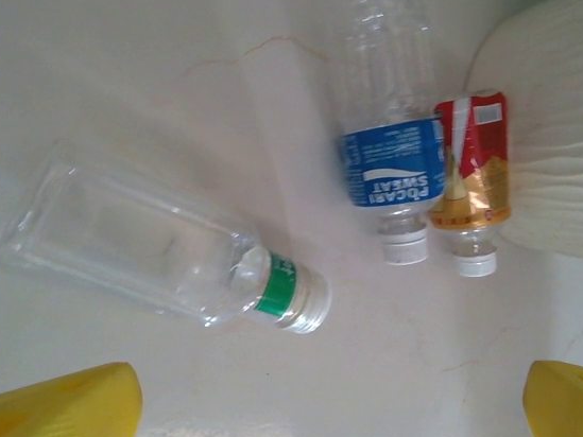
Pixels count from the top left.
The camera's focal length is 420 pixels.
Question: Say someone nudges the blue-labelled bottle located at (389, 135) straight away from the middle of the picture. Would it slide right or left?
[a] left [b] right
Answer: b

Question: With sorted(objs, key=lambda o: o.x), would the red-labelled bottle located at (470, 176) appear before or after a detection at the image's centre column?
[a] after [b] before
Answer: a

